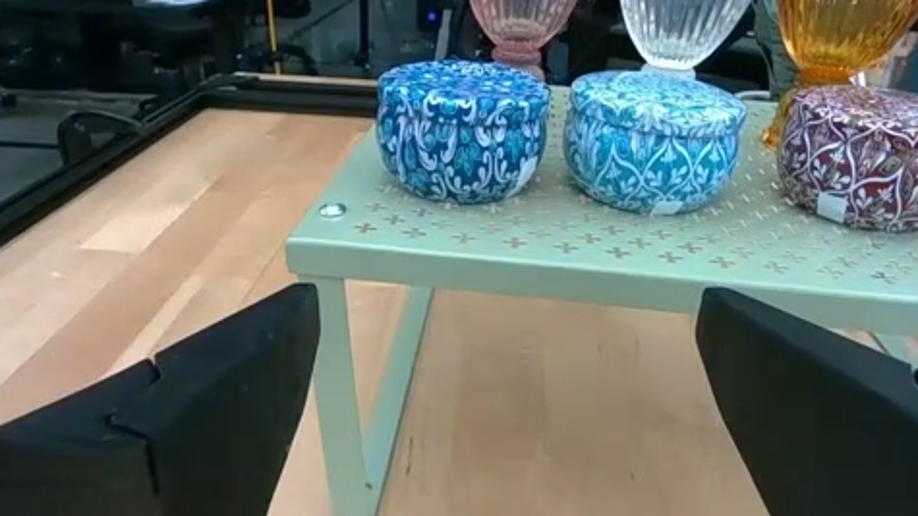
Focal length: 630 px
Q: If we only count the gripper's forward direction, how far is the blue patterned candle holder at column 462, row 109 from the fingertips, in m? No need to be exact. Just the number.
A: 0.10
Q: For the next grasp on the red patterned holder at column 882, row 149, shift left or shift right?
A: right
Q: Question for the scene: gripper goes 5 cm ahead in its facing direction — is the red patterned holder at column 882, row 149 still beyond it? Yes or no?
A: Yes
